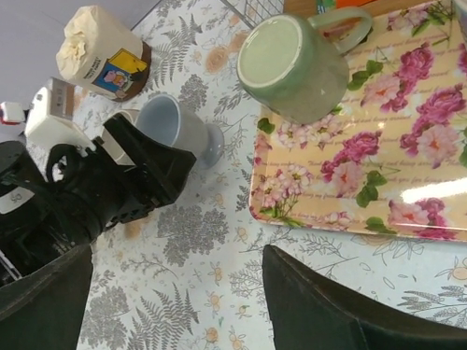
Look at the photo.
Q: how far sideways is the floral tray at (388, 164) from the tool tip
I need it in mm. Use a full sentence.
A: Seen from the wrist camera, the floral tray at (388, 164) is offset from the fingertips by 197 millimetres to the right.
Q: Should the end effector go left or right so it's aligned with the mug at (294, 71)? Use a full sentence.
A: The mug at (294, 71) is positioned to the gripper's right.
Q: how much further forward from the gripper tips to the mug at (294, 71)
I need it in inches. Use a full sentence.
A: Measured along the approach axis, the fingertips are short of the mug at (294, 71) by 8.9 inches.
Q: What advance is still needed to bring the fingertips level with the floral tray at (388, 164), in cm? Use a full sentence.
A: The forward offset of the floral tray at (388, 164) from the gripper's fingertips along the tool axis is 17.2 centimetres.
